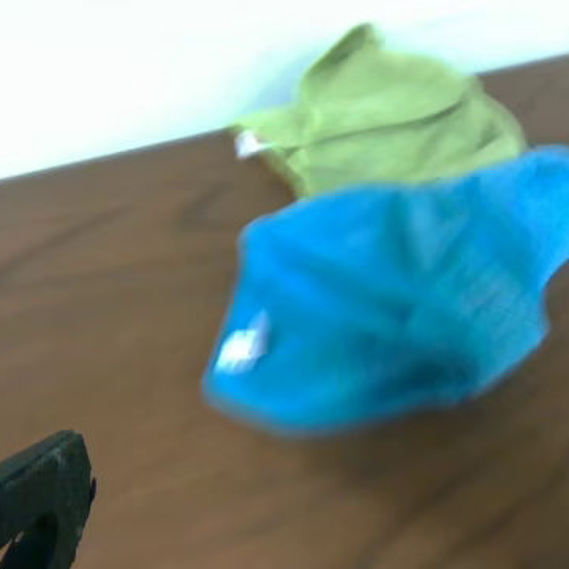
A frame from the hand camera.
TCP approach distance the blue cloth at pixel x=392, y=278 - 175 millimetres
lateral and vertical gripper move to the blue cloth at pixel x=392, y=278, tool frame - Right 32 millimetres / down 40 millimetres
